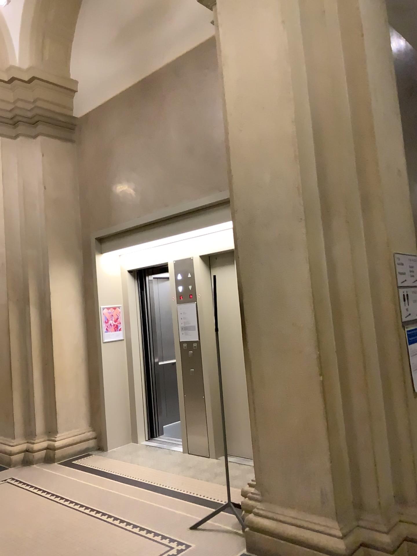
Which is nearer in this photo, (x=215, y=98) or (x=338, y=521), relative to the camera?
(x=338, y=521)

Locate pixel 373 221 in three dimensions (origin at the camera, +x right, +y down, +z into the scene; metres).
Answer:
(1.03, -0.31, 2.86)

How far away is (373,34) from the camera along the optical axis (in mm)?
3053

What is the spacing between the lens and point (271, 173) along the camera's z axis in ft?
9.75

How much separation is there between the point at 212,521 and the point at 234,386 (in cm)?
154

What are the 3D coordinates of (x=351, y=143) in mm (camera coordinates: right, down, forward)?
(918, -818, 2941)

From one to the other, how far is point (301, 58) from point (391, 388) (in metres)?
2.15

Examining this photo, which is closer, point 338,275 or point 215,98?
point 338,275

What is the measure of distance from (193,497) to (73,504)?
1.02 meters

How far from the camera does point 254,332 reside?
302 centimetres

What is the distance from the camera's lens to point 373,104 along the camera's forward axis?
3.01m

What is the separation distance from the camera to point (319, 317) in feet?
9.17

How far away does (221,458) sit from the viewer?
15.9ft

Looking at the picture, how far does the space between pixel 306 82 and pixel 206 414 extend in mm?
3395

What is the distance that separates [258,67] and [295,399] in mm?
2156

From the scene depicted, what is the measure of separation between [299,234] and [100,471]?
134 inches

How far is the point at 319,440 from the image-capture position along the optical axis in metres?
2.71

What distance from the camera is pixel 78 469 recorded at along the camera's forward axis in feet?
16.0

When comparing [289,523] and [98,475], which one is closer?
[289,523]

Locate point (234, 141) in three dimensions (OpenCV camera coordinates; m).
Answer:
(0.18, -0.89, 3.15)

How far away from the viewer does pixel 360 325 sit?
9.32 ft
